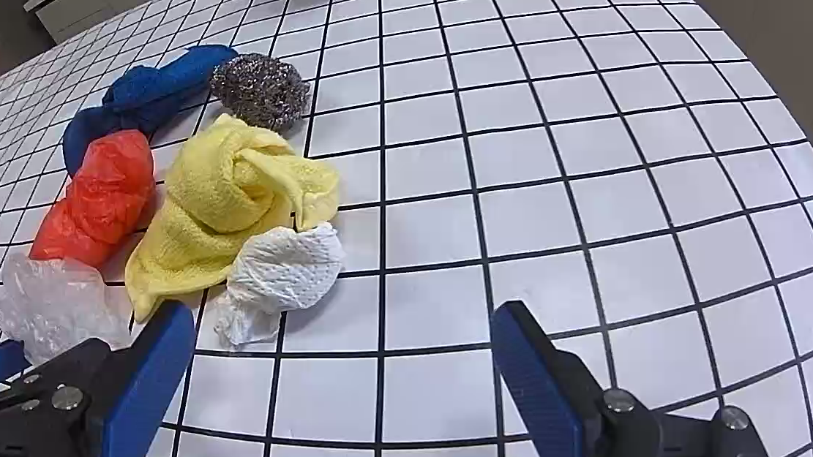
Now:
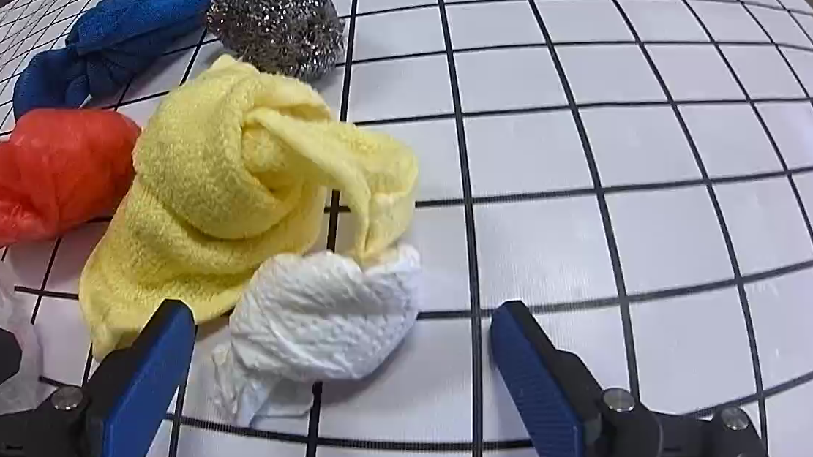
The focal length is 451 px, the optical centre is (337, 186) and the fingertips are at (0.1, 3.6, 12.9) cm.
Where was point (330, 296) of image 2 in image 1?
[280, 249]
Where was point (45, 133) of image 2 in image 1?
[104, 171]
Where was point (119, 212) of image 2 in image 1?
[153, 222]
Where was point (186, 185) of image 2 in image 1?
[200, 197]
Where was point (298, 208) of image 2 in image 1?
[270, 210]
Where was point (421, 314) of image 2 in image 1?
[346, 272]
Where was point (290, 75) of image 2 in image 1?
[266, 126]
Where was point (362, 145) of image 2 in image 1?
[307, 169]
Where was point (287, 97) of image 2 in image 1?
[261, 141]
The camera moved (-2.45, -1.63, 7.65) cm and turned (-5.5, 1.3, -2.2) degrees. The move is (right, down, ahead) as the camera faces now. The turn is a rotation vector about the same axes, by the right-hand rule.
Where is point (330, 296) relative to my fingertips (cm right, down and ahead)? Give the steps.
Match in image 1: (280, 249)
Lens distortion: small
Without the rotation = (280, 249) rotated by (5.5, -1.3, 2.2) degrees = (269, 203)
Parallax in y = 203 - 296 = -93 px
Pixels from centre = 203 - 186 = 17 px
Depth = (focal length * move down - pixels from centre * move ahead) / parallax = (451 * (-1.63) - 17 * 7.65) / (-93) = (-735.13 - 130.05) / (-93) = -865.18 / (-93) = 9.3 cm
Right of the camera = (x - centre x) * depth / focal length = (330 - 337) * 9.3 / 451 = -0.1 cm
Down from the camera = (y - centre y) * depth / focal length = (296 - 186) * 9.3 / 451 = 2.3 cm
From the fingertips = (right, down, depth) - fingertips = (-0.1, 2.3, 9.3) - (0.1, 3.6, 12.9) = (-0.2, -1.3, -3.6) cm
Between the fingers? no
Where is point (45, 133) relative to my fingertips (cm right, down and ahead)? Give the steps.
Match in image 1: (104, 171)
Lens distortion: too large to triangulate
Estimated depth: about 13.7 cm
Right of the camera: about -10.5 cm
Down from the camera: about -1.9 cm
From the fingertips = (right, down, depth) - fingertips = (-10.5, -1.9, 13.7) - (0.1, 3.6, 12.9) = (-10.6, -5.5, 0.8) cm
Between the fingers? no
